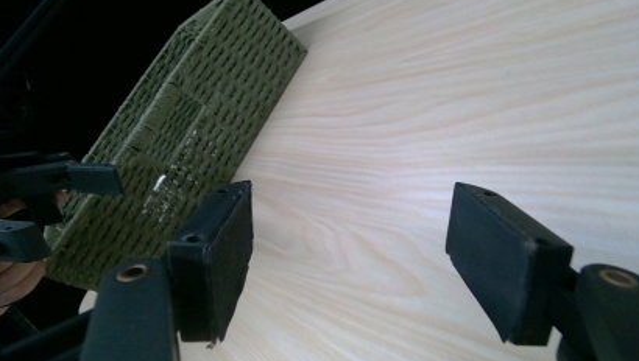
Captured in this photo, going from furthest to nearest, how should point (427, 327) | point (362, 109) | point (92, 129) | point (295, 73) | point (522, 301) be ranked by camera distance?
point (92, 129), point (295, 73), point (362, 109), point (427, 327), point (522, 301)

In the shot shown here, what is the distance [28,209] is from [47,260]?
82mm

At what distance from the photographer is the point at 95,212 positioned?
0.337 metres

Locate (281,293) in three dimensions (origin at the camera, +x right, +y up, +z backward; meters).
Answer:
(-0.029, -0.087, -0.261)

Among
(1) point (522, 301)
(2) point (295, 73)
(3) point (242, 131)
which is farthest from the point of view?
(2) point (295, 73)

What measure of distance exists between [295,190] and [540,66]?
20.7 centimetres

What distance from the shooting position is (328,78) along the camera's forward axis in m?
0.384

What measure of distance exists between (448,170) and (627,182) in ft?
0.282

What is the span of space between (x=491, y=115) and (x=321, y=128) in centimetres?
16.6

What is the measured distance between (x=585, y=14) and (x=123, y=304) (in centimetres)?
27.3

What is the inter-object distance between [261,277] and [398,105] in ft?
0.605

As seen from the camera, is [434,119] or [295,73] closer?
[434,119]

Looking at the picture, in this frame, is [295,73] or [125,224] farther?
[295,73]

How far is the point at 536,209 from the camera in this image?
0.169m

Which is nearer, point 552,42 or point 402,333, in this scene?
point 402,333

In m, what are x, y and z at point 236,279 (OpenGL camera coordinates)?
(-0.020, -0.024, -0.081)

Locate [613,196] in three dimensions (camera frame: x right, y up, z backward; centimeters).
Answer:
(13.1, -0.7, -15.0)

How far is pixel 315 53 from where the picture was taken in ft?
1.459

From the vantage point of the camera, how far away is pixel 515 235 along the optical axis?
0.231 ft

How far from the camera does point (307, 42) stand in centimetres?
48.6

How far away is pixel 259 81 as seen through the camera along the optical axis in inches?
16.81

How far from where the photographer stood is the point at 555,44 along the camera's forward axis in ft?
0.683

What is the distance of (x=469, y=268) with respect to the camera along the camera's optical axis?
8.9 cm
